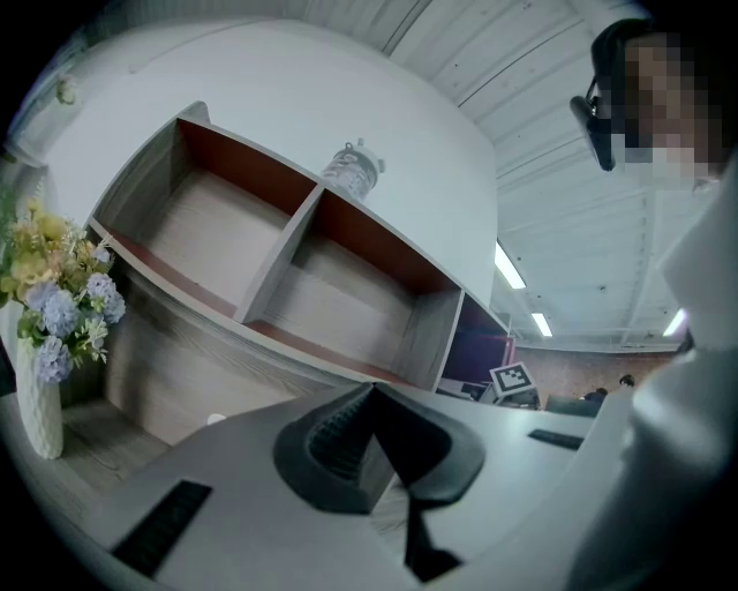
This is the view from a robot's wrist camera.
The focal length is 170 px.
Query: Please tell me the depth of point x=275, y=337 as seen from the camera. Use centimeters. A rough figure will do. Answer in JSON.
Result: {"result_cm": 19}
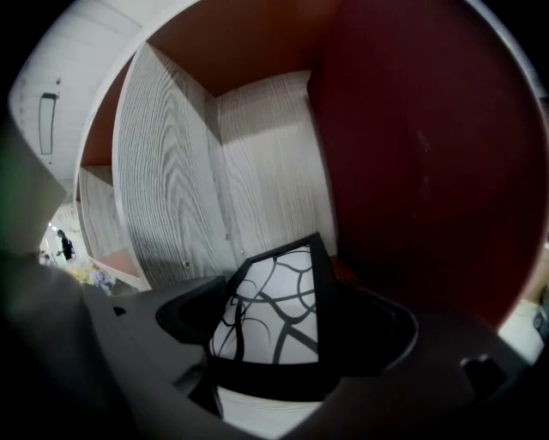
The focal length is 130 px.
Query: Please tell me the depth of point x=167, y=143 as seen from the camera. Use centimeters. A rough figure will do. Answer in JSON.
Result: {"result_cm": 8}
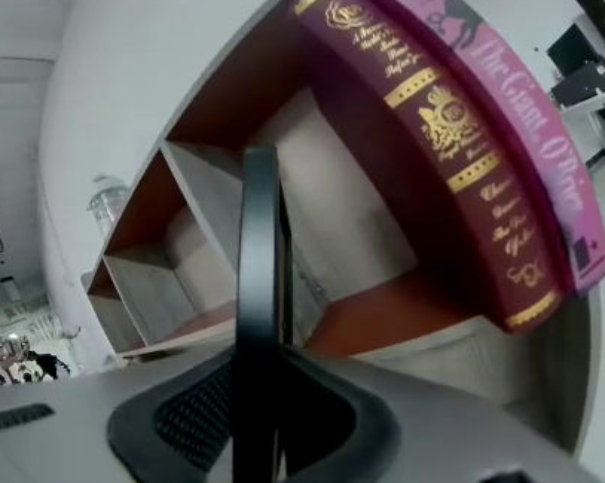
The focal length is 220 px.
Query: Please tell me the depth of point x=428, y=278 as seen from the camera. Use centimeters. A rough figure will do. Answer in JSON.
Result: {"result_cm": 22}
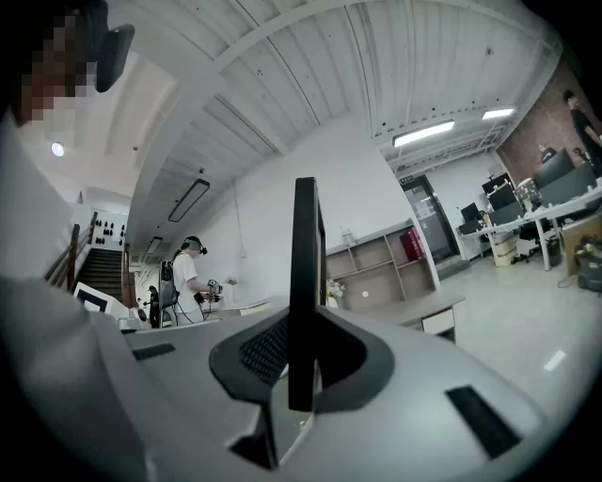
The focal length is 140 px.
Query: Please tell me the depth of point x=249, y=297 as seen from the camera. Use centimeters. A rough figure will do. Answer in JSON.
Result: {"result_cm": 165}
